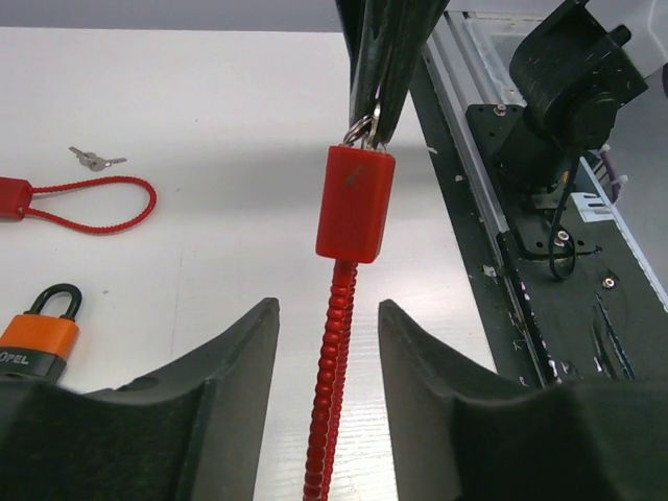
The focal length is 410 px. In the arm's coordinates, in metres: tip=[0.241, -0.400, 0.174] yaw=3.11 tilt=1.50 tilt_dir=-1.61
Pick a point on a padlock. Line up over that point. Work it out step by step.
Padlock: at (38, 341)
Spot straight below the gripper: (326, 306)
Error right in the image ≈ -0.187 m
Error up in the image ≈ 0.039 m (measured parallel to the ground, though from here the point appears below the landing spot)
Image right, in the arm's axes = (cos(yaw), sin(yaw)) = (cos(3.11), sin(3.11)) = (-1.000, 0.032)
Image up, in the arm's axes = (-sin(yaw), cos(yaw)) = (-0.032, -1.000)
Move = error right · image right + error up · image up = -0.187 · (-1.000, 0.032) + 0.039 · (-0.032, -1.000) = (0.186, -0.045) m
New position = tip + move = (0.241, -0.400) + (0.186, -0.045) = (0.427, -0.445) m
Length of the move = √(0.186² + (-0.045)²) = 0.191 m
Lined up already (within 0.02 m)? 0.191 ≥ 0.02, so no
